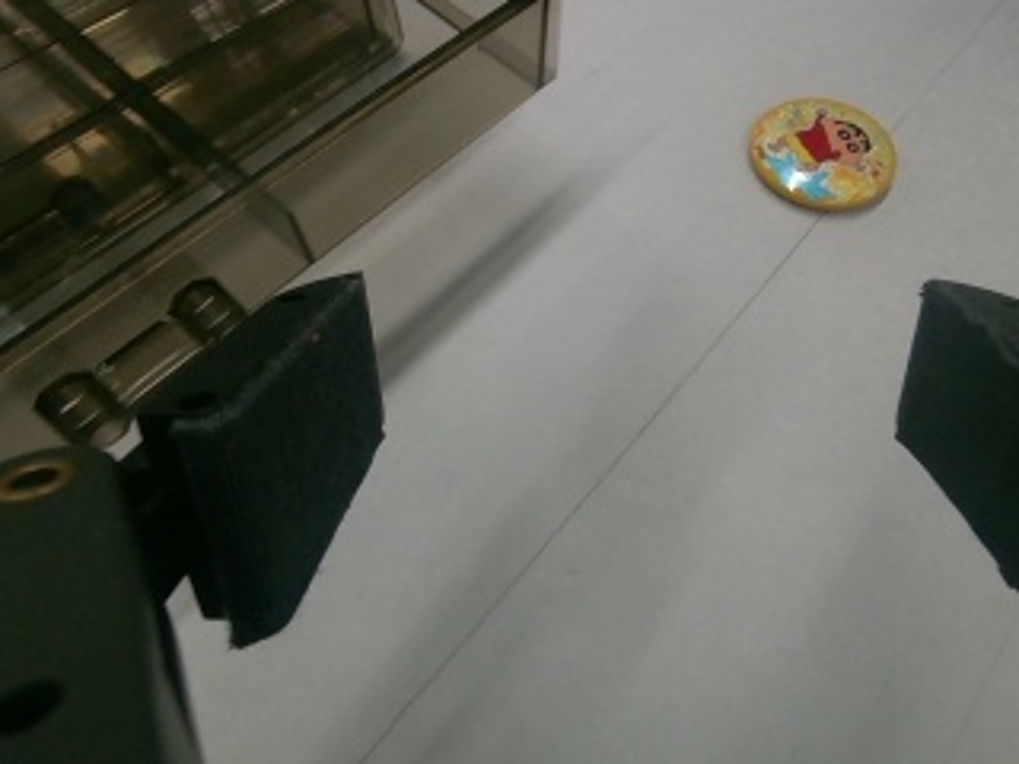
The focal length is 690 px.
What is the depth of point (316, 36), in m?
0.20
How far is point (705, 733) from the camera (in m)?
0.14
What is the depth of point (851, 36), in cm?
24.0
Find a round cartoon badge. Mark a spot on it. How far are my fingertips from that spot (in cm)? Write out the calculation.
Where the fingertips would meet: at (626, 352), depth: about 10.8 cm
Round cartoon badge: at (823, 151), depth: about 20.5 cm
Ahead = object depth - fingertip depth = 20.5 - 10.8 = 9.7 cm
Right of the fingertips: about 6.3 cm
Down from the fingertips: about -6.4 cm
Distance = sqrt(ahead^2 + right^2 + down^2) = sqrt(9.7^2 + 6.3^2 + (-6.4)^2) = 13.2 cm
